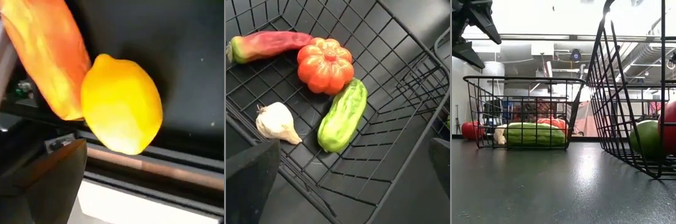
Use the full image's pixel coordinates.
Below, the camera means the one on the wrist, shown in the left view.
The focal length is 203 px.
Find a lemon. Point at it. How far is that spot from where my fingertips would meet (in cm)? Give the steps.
Where the fingertips would meet: at (159, 147), depth ≈ 10.9 cm
Lemon: at (122, 111), depth ≈ 12.6 cm
Forward = object depth - fingertip depth = 12.6 - 10.9 = 1.7 cm
Right of the fingertips ≈ -2.1 cm
Down from the fingertips ≈ -1.9 cm
Distance = √(forward² + right² + down²) = √(1.7² + (-2.1)² + (-1.9)²) = 3.3 cm
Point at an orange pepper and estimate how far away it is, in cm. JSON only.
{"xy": [47, 59], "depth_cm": 12.9}
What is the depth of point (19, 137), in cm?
17.4
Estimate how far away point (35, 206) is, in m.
0.063
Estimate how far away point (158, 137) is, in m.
0.175
